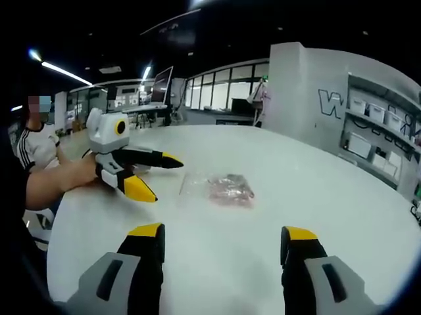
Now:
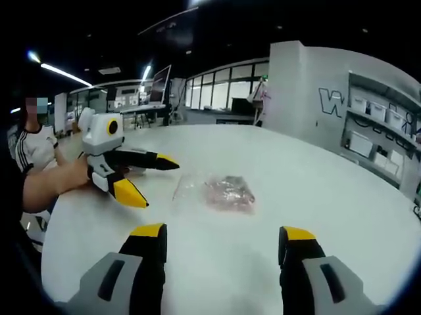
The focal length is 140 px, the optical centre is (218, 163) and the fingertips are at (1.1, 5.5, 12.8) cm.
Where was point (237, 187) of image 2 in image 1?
[238, 184]
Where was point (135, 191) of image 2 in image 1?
[144, 187]
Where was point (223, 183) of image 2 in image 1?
[225, 180]
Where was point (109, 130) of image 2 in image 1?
[117, 130]
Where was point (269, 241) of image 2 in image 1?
[269, 239]
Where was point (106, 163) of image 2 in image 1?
[115, 161]
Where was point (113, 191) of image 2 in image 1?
[123, 187]
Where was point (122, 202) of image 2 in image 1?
[132, 197]
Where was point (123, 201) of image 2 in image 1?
[133, 197]
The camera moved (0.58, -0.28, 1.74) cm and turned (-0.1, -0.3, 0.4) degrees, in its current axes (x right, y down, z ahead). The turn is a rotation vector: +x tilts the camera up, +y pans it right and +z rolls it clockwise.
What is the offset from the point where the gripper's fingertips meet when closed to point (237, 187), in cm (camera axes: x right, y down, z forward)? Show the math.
Same point in image 1: (238, 184)
Lens distortion: small
With the camera's turn undone = (238, 184) rotated by (0.1, 0.3, -0.4) degrees = (239, 184)
Shift in y = 184 - 187 = -3 px, too small to triangulate
Depth ≈ 22.5 cm
Right of the camera = (x - centre x) · depth / focal length = (237 - 218) · 22.5 / 140 = 3.1 cm
Down from the camera = (y - centre y) · depth / focal length = (187 - 163) · 22.5 / 140 = 3.9 cm
Offset = (right, down, depth) - fingertips = (3.1, 3.9, 22.5) - (1.1, 5.5, 12.8) = (2.0, -1.6, 9.7) cm
Would closing now pinch that exact spot? no
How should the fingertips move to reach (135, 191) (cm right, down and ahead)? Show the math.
Same point in image 1: (144, 187)
Lens distortion: too large to triangulate
Depth ≈ 14.2 cm
Right of the camera ≈ -10.0 cm
Down from the camera ≈ 3.4 cm
Offset = (right, down, depth) - fingertips = (-10.0, 3.4, 14.2) - (1.1, 5.5, 12.8) = (-11.1, -2.1, 1.4) cm
Would closing now pinch that exact spot? no
